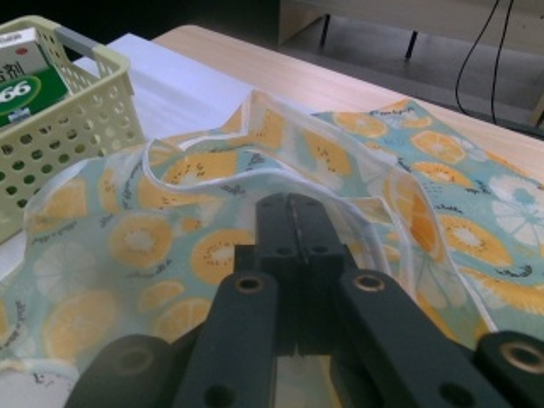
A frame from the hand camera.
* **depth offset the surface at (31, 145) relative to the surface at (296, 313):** 177 mm
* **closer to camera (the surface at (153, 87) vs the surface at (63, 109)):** the surface at (63, 109)
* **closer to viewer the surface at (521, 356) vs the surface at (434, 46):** the surface at (521, 356)
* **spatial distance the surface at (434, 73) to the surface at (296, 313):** 1707 mm
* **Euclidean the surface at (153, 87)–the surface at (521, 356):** 433 mm
